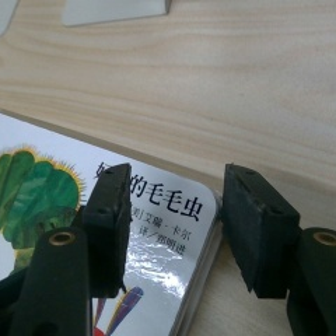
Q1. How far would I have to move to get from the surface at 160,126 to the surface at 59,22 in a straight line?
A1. 0.118 m.

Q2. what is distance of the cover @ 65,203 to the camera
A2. 0.151 m.

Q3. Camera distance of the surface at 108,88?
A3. 0.169 m.

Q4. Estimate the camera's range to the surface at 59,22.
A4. 0.202 m.

